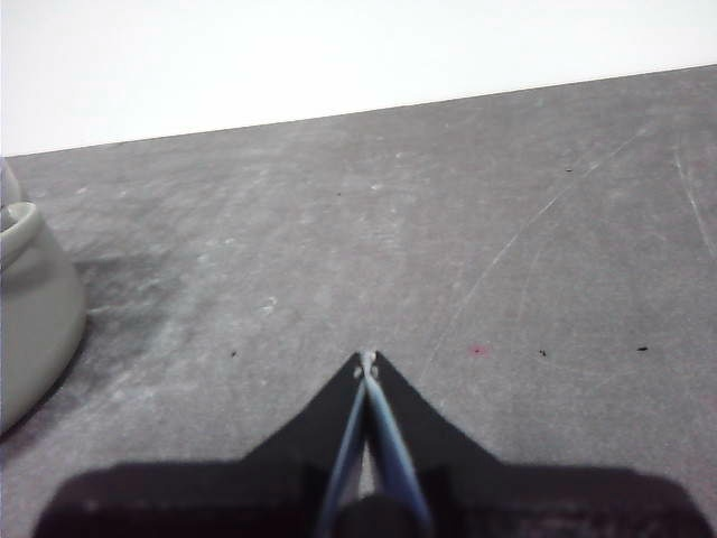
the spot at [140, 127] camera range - 0.83 m
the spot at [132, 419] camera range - 0.30 m
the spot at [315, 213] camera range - 0.49 m
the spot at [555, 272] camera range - 0.35 m
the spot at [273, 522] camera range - 0.05 m
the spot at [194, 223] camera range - 0.52 m
